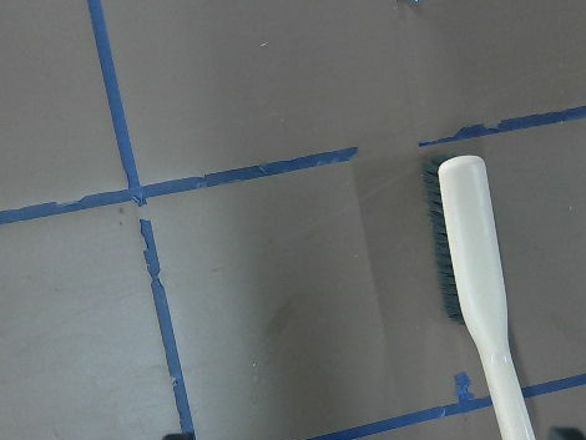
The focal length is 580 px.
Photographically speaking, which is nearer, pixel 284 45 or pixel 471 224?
pixel 471 224

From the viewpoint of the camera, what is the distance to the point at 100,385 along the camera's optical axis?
1.584 feet

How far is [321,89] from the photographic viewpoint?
482 mm

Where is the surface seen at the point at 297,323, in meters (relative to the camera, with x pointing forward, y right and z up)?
(0.491, 0.004, -0.088)

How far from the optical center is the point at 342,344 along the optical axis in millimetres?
494

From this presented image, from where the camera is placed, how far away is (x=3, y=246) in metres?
0.472

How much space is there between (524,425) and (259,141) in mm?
305

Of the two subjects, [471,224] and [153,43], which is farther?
[153,43]

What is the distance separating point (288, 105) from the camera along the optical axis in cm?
48.1

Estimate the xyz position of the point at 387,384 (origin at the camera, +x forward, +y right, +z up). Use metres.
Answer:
(0.499, 0.082, -0.144)

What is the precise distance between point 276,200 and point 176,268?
0.328 ft

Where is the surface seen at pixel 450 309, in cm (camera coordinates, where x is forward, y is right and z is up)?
(49.8, 13.8, -7.9)

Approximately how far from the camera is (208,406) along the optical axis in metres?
0.490

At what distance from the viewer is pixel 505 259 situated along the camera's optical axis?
50.0cm

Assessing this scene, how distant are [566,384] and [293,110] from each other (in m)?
0.347

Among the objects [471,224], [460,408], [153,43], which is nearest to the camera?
[471,224]

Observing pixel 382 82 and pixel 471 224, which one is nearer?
pixel 471 224

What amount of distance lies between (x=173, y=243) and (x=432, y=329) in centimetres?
23.3

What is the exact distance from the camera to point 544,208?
1.639 ft

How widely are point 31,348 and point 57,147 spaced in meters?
0.164

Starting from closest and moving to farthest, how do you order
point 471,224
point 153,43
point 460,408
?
point 471,224
point 153,43
point 460,408

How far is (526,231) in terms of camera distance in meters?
0.500

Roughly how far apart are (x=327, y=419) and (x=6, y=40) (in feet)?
1.320
